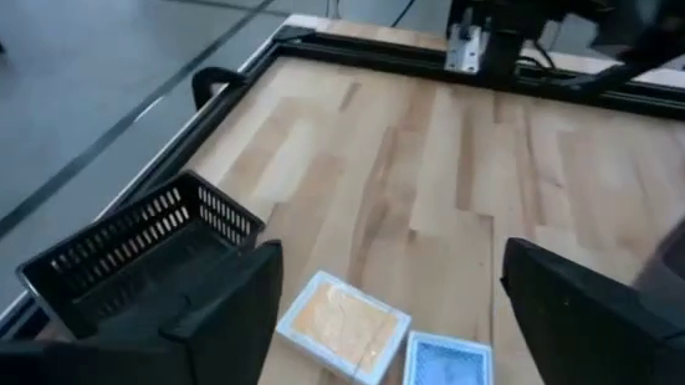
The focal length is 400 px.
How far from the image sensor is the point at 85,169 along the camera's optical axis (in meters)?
1.775

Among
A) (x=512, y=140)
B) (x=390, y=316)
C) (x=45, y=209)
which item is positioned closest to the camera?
(x=390, y=316)

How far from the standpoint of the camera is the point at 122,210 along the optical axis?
0.360m

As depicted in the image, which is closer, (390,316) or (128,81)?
(390,316)

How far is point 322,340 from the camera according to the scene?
1.027ft

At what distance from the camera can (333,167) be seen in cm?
48.6

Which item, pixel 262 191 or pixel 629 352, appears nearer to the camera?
pixel 629 352

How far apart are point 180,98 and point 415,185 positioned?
2019 millimetres

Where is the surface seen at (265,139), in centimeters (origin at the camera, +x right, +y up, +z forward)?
(-9.8, 6.8, 52.0)

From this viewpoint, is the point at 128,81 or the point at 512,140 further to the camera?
the point at 128,81

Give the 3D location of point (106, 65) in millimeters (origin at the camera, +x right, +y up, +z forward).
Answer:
(-1387, 751, 2402)

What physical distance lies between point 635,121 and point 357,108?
413 mm

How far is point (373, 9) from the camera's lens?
2851 millimetres

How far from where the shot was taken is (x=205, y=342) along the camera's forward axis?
0.066 meters

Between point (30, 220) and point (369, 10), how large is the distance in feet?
7.663

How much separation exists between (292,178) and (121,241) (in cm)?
18.4

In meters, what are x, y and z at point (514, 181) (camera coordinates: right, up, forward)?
(0.206, 0.013, 0.474)

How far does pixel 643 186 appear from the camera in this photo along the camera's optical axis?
1.541 ft

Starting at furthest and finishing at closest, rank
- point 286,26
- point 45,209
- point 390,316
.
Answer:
point 45,209 → point 286,26 → point 390,316

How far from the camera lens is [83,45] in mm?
2562

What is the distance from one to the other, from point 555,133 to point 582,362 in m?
0.548

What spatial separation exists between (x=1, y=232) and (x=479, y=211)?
1.775m

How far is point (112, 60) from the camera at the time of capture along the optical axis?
243.9cm
